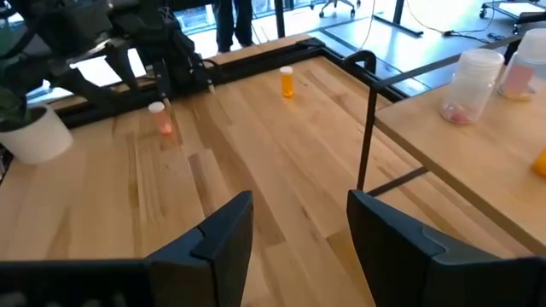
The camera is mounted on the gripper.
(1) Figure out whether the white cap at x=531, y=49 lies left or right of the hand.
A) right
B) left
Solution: A
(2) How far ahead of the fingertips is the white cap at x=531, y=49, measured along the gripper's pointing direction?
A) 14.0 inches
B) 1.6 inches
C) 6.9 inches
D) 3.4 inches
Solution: C
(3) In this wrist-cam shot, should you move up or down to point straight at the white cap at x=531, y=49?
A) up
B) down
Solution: A
